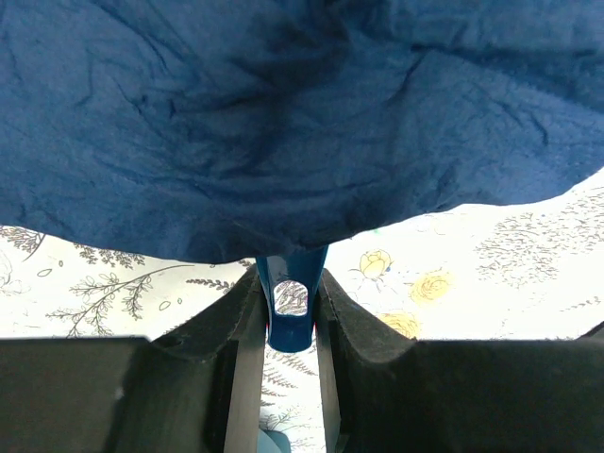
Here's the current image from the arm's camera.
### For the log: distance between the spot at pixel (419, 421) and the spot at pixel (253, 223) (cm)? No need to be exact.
12 centimetres.

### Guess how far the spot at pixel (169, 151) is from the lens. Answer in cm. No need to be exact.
14 centimetres.

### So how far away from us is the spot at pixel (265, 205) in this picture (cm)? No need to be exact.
15 centimetres.

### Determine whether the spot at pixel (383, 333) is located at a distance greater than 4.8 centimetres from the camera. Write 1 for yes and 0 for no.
1

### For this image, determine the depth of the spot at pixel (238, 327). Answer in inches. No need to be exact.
3 inches.

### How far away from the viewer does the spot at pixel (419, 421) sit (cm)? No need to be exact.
4 centimetres.

